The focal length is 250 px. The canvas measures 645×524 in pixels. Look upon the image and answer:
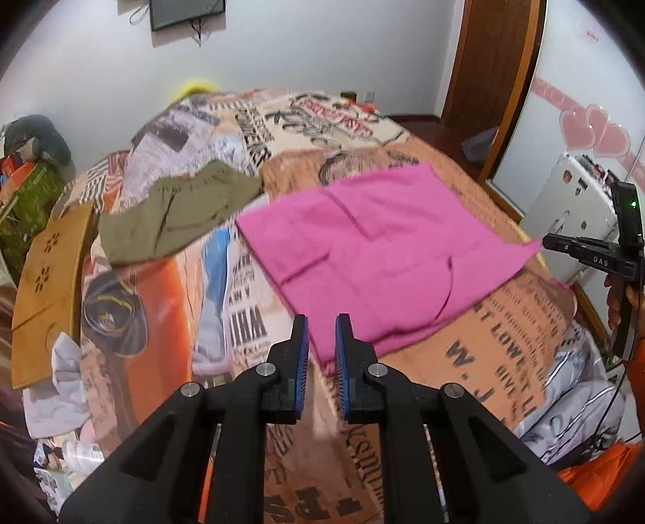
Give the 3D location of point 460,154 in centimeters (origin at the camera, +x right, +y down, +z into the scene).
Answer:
(111.8, -86.9, 165.8)

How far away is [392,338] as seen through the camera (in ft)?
0.548

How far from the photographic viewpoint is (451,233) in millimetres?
251

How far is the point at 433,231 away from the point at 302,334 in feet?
0.678

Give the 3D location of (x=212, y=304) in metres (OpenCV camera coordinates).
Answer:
(-0.112, 0.044, 0.229)

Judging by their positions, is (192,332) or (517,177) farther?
(517,177)

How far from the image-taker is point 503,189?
1.161m

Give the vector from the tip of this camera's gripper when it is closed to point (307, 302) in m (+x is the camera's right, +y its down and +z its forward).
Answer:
(-0.012, -0.003, 0.057)

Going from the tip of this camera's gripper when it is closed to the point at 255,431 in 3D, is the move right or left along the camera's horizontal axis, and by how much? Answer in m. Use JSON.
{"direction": "left", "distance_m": 0.017}

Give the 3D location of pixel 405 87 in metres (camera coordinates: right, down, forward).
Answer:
(0.701, -1.485, 1.660)

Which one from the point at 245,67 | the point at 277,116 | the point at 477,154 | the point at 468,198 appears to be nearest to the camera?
the point at 468,198

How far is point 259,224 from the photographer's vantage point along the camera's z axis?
24.7 cm

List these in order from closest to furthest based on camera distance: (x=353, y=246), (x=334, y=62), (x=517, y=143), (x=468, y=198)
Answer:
(x=353, y=246) < (x=468, y=198) < (x=517, y=143) < (x=334, y=62)

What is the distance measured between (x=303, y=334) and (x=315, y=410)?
7.5 centimetres

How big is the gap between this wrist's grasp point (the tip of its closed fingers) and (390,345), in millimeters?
64

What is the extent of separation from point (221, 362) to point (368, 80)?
1.992 meters

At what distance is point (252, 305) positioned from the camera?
0.680 ft

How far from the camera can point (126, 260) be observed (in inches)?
11.59

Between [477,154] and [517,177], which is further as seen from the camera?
[477,154]

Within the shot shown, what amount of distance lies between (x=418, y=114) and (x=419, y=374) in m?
2.501

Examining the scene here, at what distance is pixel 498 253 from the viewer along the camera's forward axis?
0.740ft

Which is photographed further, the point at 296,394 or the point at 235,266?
the point at 235,266

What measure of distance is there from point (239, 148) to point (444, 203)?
47.4cm

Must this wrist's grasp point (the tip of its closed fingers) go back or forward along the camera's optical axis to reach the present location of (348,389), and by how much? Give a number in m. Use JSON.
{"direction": "back", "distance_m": 0.058}

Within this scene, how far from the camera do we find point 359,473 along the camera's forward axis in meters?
0.106

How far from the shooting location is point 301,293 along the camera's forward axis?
192 mm

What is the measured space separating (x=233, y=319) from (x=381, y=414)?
0.169m
